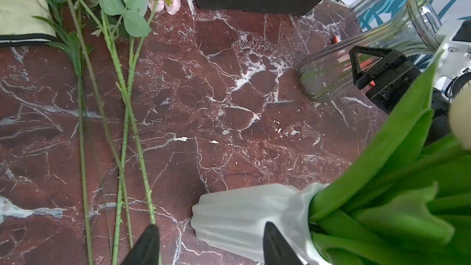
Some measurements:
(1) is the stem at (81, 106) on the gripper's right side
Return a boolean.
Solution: False
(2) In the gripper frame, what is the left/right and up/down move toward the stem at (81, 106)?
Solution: The gripper should go 15.7 cm left and 3.1 cm down.
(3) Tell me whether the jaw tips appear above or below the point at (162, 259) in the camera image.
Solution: The jaw tips appear above the point at (162, 259) in the camera image.
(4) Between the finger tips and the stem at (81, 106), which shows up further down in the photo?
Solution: In the photo, the finger tips appear further down.
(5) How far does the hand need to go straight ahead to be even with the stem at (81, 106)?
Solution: Roughly 17.7 cm ahead of the tips.
